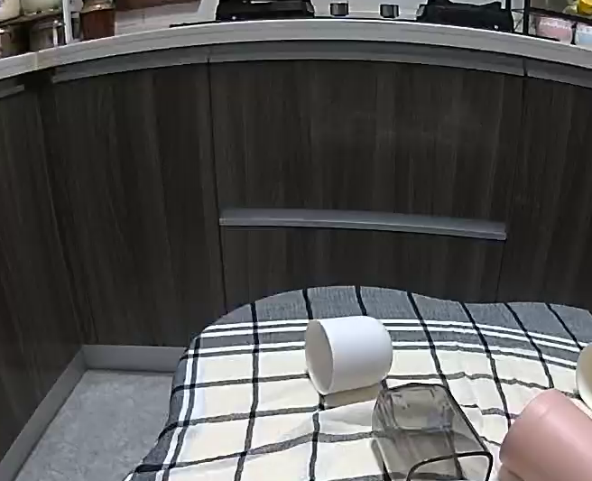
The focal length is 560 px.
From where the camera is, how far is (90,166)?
1161 millimetres

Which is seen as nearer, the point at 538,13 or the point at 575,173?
the point at 575,173

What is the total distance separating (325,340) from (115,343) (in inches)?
38.94

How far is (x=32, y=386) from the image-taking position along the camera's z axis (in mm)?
1097

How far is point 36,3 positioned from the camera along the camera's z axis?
140.2cm

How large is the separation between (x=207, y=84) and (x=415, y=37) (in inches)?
15.88

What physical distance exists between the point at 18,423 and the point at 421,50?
43.12 inches

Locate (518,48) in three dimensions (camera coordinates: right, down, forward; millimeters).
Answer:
(401, -385, 947)

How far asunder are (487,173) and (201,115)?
57.5 centimetres

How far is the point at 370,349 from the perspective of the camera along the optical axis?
480 mm

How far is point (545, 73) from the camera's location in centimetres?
97.1

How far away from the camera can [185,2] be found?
5.031 feet

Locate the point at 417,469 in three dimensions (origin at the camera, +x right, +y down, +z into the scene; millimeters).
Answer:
(95, 174, 394)

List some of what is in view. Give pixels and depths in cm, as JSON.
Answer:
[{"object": "white cup", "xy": [347, 351], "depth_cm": 47.1}, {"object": "pink cup", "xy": [573, 460], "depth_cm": 33.5}, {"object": "smoky square cup", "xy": [423, 437], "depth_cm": 36.4}]

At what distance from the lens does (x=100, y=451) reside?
110.0 cm

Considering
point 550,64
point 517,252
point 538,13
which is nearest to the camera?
point 550,64

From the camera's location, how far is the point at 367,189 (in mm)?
1113
